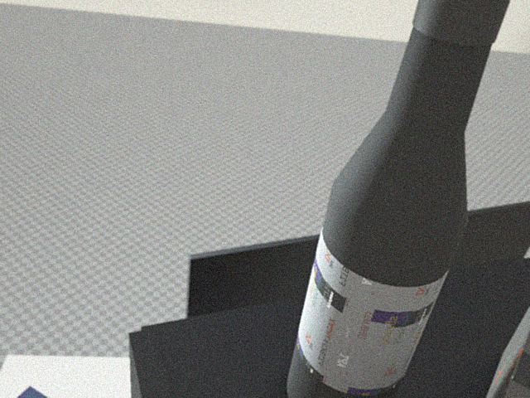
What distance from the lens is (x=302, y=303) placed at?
37.7cm

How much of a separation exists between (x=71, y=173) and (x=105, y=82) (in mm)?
1071

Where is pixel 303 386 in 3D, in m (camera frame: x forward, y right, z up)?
(0.293, 0.020, -0.100)

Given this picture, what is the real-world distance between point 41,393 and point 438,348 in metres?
0.737

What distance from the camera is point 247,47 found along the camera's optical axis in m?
4.358

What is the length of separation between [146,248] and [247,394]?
2057 millimetres

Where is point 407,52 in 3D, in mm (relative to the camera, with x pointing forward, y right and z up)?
(202, 52, 54)

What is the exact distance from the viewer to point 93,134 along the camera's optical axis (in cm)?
300.3

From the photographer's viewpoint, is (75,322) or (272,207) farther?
(272,207)

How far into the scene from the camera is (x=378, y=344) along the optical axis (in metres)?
0.252

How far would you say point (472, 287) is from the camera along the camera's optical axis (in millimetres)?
411

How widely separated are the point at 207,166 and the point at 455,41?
8.932ft

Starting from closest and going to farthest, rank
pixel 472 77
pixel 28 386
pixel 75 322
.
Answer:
pixel 472 77
pixel 28 386
pixel 75 322

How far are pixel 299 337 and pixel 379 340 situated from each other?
0.179 ft

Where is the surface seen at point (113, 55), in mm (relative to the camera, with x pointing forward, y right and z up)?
(3921, -1076, 1023)

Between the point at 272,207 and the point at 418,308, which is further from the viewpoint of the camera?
the point at 272,207

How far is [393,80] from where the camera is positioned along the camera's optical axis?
4.158 m

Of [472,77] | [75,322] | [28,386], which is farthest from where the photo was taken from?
[75,322]

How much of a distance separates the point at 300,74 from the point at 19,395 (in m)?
3.461

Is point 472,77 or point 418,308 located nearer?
point 472,77

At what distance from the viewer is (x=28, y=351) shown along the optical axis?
1.829 meters

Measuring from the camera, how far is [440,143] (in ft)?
0.680

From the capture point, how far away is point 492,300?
40.1 centimetres
